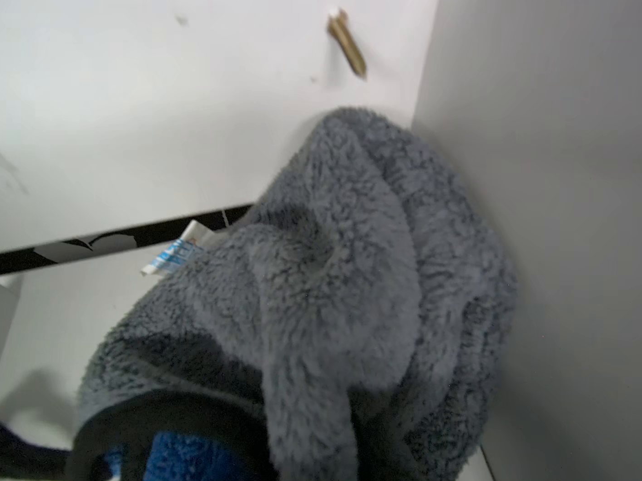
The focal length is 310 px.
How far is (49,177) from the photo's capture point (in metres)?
0.110

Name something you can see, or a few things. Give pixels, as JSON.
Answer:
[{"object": "cloth", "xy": [315, 301]}]

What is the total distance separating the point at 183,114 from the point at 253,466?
101 mm

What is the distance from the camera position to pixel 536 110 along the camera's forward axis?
0.072 m

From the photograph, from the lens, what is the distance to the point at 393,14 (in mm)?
89

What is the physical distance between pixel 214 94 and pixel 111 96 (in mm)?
30

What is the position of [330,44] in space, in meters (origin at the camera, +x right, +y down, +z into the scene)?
(0.003, -0.054, 0.092)

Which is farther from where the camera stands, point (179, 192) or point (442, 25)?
point (179, 192)

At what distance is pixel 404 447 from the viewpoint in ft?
0.271

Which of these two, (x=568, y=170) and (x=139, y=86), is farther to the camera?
(x=139, y=86)

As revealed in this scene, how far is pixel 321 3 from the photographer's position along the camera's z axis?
0.084 metres

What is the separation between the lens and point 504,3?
2.88 inches

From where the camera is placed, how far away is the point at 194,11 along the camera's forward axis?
82 millimetres

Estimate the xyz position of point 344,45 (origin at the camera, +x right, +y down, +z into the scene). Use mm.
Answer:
(7, -51, 88)

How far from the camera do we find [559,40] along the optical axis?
0.064m

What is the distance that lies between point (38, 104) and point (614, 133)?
0.146 meters

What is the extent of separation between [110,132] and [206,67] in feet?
0.129

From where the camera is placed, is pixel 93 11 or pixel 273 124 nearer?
pixel 93 11
